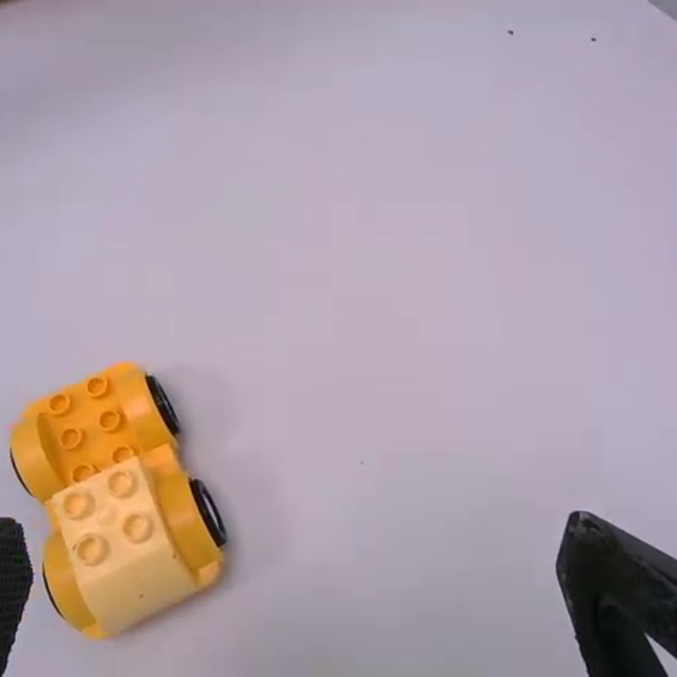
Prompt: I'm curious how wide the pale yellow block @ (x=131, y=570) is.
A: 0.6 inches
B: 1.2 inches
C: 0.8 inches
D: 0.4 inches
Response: B

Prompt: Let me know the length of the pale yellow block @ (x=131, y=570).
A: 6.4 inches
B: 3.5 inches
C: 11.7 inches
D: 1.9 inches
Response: D

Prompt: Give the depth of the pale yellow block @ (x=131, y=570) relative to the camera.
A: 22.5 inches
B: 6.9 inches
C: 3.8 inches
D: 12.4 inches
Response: B

